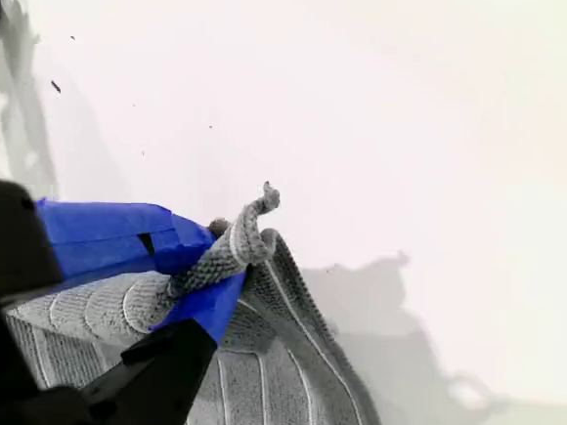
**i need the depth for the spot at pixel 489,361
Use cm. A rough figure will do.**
15 centimetres

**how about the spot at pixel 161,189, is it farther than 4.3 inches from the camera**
yep

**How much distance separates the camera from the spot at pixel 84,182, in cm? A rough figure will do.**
30 centimetres

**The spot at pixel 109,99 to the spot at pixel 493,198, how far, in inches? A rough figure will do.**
9 inches

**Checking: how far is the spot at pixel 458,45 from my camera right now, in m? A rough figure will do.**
0.16 metres

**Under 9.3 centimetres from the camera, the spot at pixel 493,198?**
nope

